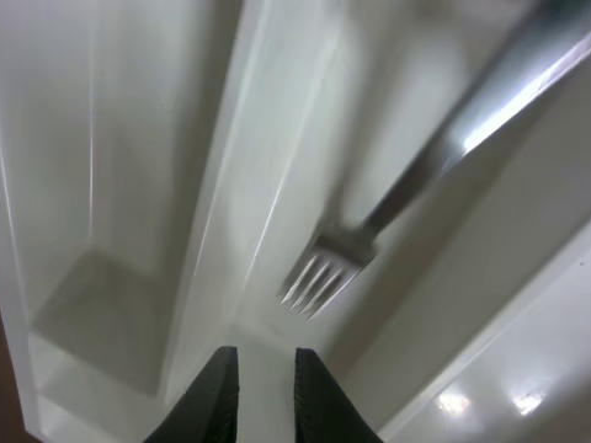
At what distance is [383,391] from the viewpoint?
183 mm

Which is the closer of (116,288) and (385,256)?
(385,256)

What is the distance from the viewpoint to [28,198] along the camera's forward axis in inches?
7.37

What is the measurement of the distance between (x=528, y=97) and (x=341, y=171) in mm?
70

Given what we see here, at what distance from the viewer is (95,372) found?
0.237 metres

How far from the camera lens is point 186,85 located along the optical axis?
172 mm

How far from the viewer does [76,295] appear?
0.247 m

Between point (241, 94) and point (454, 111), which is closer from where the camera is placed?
point (241, 94)

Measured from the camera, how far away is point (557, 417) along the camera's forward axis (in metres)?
0.197

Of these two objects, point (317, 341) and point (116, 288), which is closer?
point (317, 341)

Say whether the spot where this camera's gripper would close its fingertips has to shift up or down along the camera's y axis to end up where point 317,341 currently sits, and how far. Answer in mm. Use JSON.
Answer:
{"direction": "down", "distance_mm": 32}

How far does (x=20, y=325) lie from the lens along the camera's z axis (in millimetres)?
243

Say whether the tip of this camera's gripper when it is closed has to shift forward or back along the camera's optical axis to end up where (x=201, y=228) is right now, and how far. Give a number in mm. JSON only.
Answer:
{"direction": "forward", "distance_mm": 59}

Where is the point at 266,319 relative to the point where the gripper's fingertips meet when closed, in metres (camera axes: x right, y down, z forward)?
(-0.009, 0.023, 0.140)

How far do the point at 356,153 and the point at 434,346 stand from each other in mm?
81

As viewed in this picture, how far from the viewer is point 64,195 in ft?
0.680

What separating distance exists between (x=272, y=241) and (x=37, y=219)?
0.125 metres

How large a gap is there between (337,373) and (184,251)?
11.1 centimetres

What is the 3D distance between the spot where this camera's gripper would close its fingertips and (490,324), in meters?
0.079

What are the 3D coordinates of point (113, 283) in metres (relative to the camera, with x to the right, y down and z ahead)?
(-0.120, 0.041, 0.253)

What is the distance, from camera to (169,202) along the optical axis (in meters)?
0.209

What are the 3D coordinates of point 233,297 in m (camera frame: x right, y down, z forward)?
(-0.036, 0.044, 0.229)

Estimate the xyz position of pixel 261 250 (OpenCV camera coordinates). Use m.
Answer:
(-0.018, 0.015, 0.209)

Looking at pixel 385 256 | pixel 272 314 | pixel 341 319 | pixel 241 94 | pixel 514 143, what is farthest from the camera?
pixel 272 314

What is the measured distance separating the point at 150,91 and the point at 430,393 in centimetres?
17.4

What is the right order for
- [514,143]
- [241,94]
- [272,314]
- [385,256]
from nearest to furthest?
[241,94]
[514,143]
[385,256]
[272,314]

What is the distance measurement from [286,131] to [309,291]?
88mm
